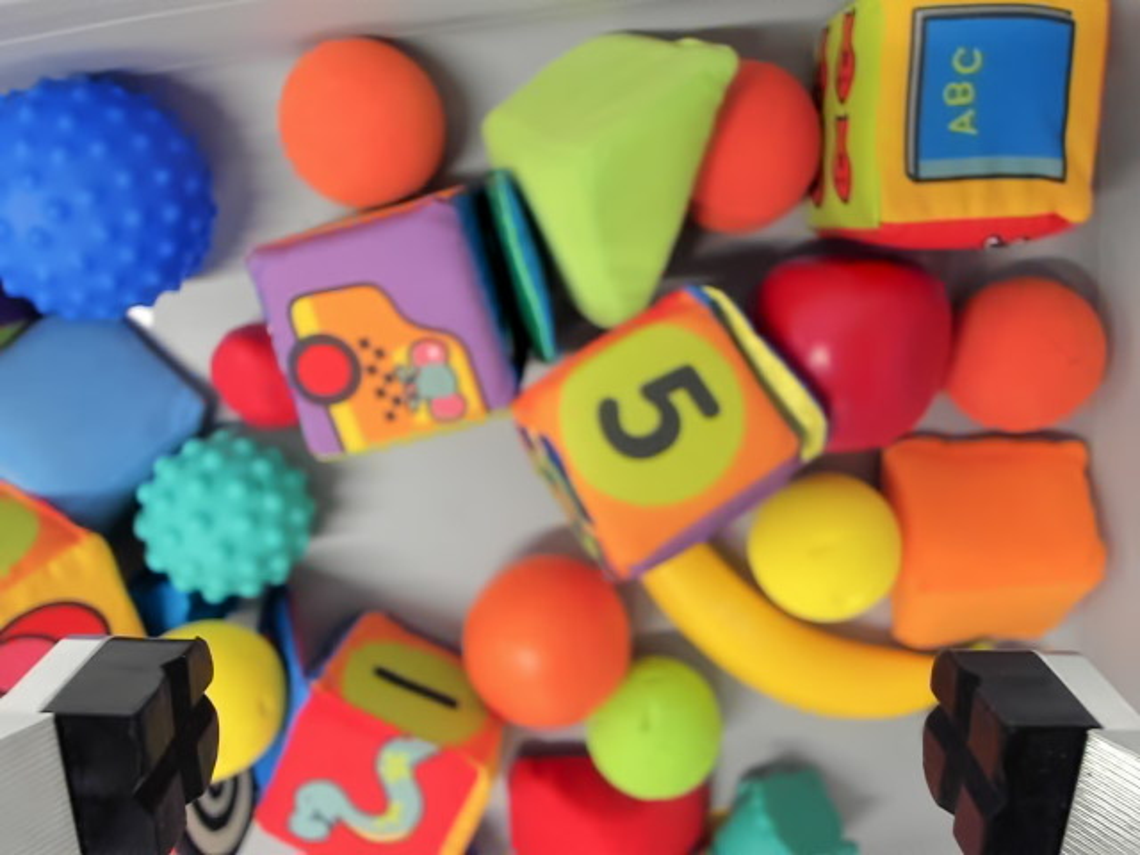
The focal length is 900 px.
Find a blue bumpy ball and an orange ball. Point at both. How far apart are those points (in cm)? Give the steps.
Blue bumpy ball: at (104, 182), depth: about 30.2 cm
Orange ball: at (547, 624), depth: about 36.3 cm
Offset in the image plane: about 21.6 cm
Depth offset = 36.3 - 30.2 = 6.1 cm
Total distance = sqrt(offset in the image plane^2 + depth offset^2) = sqrt(21.6^2 + 6.1^2) = 22.4 cm
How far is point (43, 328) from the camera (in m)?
0.366
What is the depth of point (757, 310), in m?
0.339
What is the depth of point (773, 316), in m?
0.330
